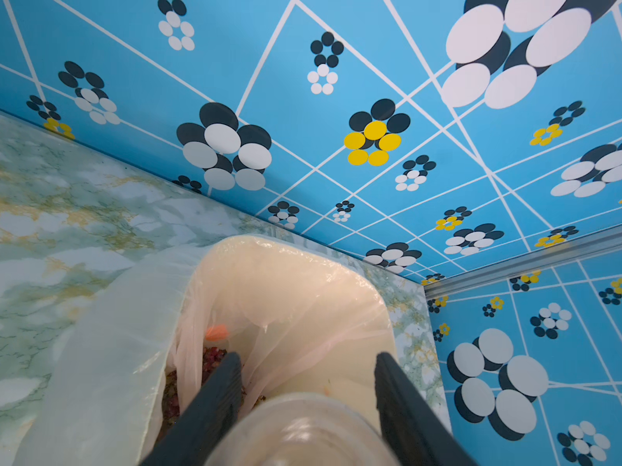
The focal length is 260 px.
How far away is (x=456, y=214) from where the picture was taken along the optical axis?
56.0 cm

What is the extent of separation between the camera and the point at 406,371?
26.22 inches

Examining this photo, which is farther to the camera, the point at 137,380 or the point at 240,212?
the point at 240,212

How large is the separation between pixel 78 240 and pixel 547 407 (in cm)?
93.4

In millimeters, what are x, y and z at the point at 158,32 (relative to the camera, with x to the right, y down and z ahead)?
(-176, -216, 283)

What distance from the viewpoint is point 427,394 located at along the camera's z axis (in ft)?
2.25

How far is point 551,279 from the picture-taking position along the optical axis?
25.91 inches

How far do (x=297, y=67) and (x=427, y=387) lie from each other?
2.441 ft

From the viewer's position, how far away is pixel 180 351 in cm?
17.8

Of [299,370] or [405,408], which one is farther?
[299,370]

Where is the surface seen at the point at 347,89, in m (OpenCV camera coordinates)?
(0.048, -0.178, 0.337)

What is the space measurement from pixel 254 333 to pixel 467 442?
2.363 ft

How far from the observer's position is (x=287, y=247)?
22.7cm

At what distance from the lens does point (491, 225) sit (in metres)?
0.59

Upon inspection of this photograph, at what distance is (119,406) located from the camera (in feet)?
0.42

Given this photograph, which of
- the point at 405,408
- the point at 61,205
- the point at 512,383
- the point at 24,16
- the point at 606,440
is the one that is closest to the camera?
the point at 405,408

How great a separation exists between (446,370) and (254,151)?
795 millimetres

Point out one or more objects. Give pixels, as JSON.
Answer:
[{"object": "tea", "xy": [214, 359]}]
